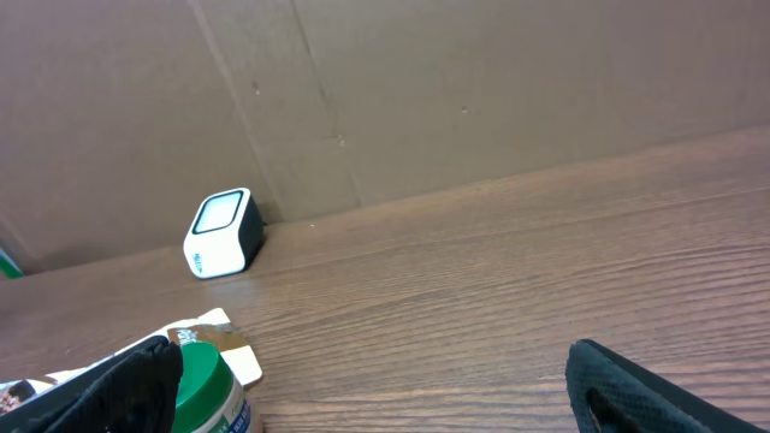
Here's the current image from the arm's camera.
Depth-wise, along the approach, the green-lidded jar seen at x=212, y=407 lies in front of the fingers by 0.106 metres.
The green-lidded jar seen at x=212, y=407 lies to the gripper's left.
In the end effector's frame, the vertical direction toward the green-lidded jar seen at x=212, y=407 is down.
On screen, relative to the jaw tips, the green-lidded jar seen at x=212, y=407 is lower.
